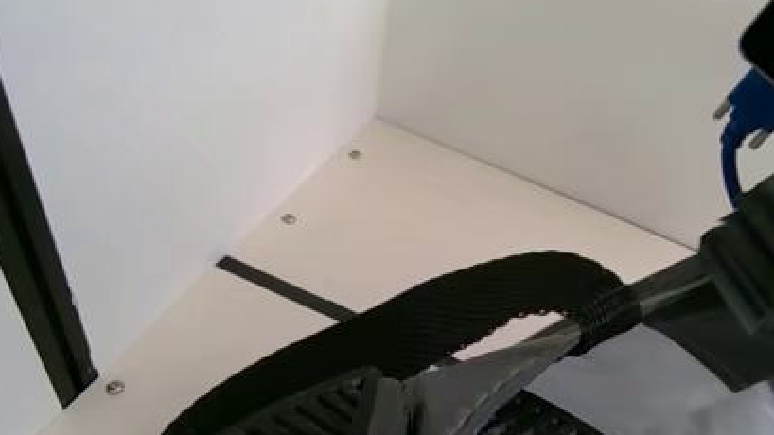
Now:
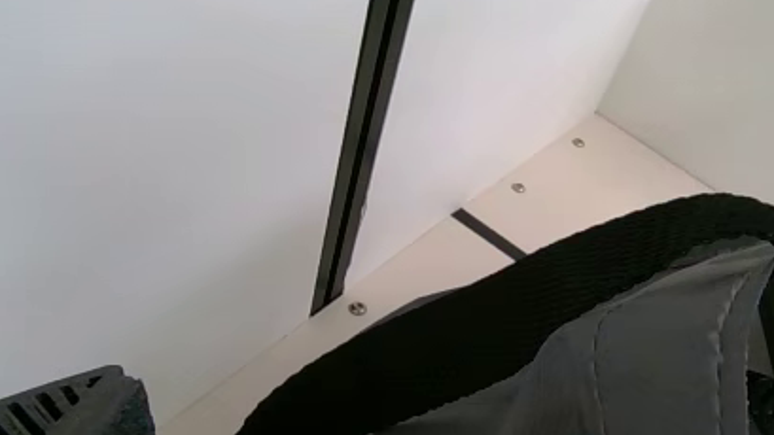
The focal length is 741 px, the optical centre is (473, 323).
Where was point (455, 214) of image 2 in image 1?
[220, 264]
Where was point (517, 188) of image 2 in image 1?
[287, 219]
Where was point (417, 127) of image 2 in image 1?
[104, 209]
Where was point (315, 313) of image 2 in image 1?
[68, 403]
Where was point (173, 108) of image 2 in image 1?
out of view
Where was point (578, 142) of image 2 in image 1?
[355, 155]
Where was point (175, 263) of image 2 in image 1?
out of view
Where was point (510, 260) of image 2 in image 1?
[280, 296]
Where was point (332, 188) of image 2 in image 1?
[12, 295]
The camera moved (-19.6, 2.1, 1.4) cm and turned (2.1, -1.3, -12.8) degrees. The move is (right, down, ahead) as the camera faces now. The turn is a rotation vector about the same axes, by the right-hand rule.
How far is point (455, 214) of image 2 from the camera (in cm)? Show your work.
In image 1: (220, 264)
Lens distortion: small
Corrected for the turn = (220, 264) rotated by (-2.1, 1.3, 12.8) degrees = (255, 239)
Shift in x = 255 - 455 = -200 px
Pixels from centre = 255 - 473 = -218 px
Depth = (focal length * move right - pixels from centre * move ahead) / shift = (741 * (-19.6) - (-218) * 1.4) / (-200) = (-14523.6 - (-305.2)) / (-200) = -14218.4 / (-200) = 71.1 cm
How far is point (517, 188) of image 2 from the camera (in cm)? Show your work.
In image 1: (287, 219)
Lens distortion: small
Corrected for the turn = (287, 219) rotated by (-2.1, 1.3, 12.8) degrees = (330, 211)
Shift in x = 330 - 517 = -187 px
Pixels from centre = 330 - 473 = -143 px
Depth = (focal length * move right - pixels from centre * move ahead) / shift = (741 * (-19.6) - (-143) * 1.4) / (-187) = (-14523.6 - (-200.2)) / (-187) = -14323.4 / (-187) = 76.6 cm
